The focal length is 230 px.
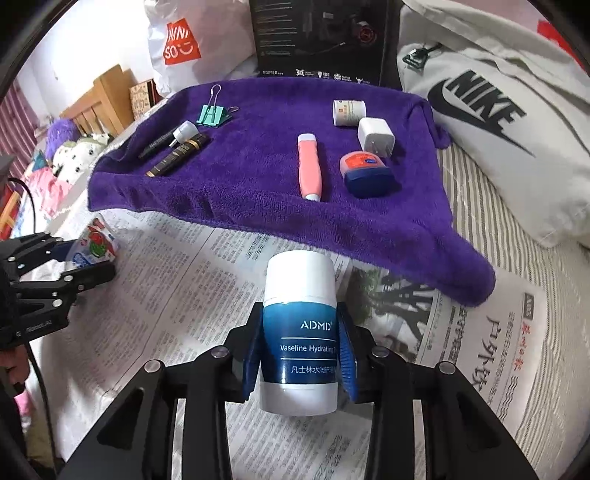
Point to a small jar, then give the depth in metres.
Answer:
[365,172], 0.144 metres

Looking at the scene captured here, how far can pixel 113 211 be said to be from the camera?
0.600ft

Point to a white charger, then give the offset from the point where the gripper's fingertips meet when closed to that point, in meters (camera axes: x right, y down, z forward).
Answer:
[376, 139], offset (0.064, -0.131, 0.038)

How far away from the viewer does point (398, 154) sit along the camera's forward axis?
182 mm

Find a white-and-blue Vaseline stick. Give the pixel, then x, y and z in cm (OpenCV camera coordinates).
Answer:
[301,329], at (0.0, 3.2, 9.0)

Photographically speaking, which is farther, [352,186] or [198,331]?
[352,186]

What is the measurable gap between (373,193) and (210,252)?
12.4 cm

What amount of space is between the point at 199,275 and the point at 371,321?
4.48 inches

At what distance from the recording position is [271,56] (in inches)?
10.70

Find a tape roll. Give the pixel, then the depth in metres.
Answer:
(349, 111), 0.189 metres

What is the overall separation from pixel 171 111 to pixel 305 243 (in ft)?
0.93

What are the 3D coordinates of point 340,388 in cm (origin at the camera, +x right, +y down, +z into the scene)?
(2.2, 7.4, 10.5)

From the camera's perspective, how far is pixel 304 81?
0.726 feet

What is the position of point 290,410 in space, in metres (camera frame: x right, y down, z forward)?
(-0.004, 0.066, 0.077)

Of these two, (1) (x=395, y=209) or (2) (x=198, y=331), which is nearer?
(2) (x=198, y=331)

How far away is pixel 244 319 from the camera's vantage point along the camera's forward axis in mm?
126

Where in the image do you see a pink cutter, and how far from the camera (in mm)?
[310,166], 163 mm

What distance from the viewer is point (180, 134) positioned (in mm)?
198

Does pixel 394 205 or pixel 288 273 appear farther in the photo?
pixel 394 205

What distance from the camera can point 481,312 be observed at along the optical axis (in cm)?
11.1

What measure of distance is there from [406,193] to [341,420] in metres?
0.16

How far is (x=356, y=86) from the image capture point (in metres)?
0.21
